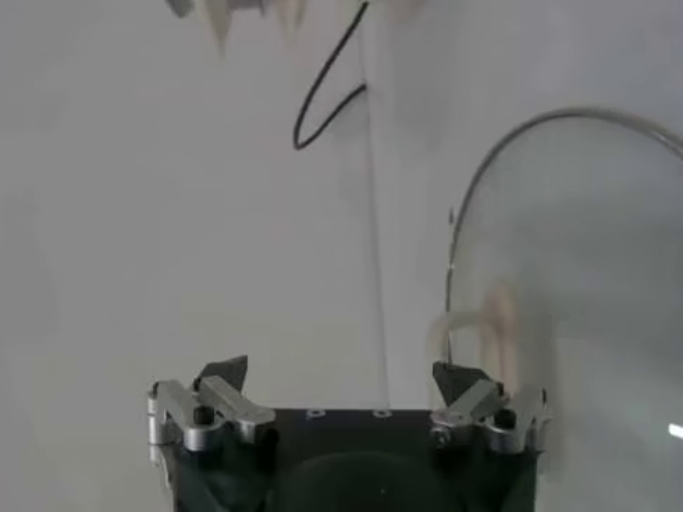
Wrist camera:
Estimate how far pixel (555,356) lies from pixel (615,406) in the physical scene. Roughly is fine.
Answer: around 4 cm
Estimate how far pixel (263,434) lies from pixel (418,95) in the physical scene. Roughly is fine.
Answer: around 36 cm
Estimate how far pixel (440,315) lies from pixel (259,53) in the physical scene. Roughly is fine.
Answer: around 41 cm
Estimate the camera's range to pixel (301,205). Roughly is fine.
Answer: around 61 cm
Depth check: which is nearer the camera, pixel (259,53) or pixel (263,434)?
Answer: pixel (263,434)
Estimate the distance between the camera and pixel (440,315). Roughly is fine.
Answer: around 43 cm
